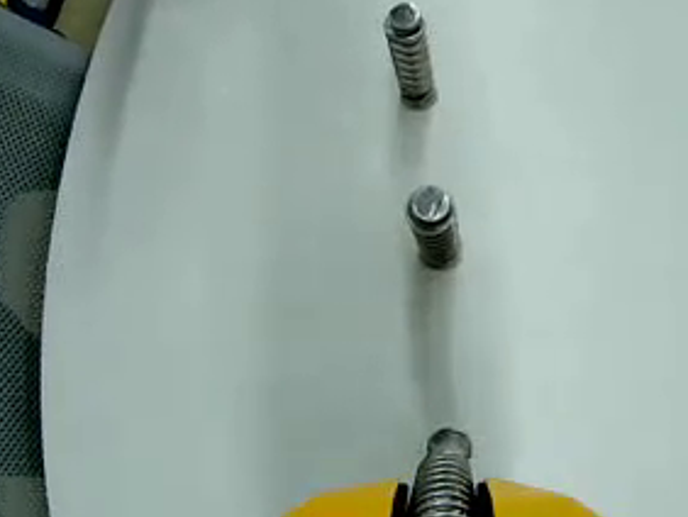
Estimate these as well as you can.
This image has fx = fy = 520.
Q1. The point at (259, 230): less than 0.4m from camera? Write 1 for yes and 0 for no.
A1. 1

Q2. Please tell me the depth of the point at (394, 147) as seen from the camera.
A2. Somewhere near 22.3cm.

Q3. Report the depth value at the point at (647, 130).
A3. It's about 19.7cm away.

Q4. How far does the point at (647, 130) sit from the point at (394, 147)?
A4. 11.7cm or so.

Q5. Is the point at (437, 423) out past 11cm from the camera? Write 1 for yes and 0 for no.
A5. 1

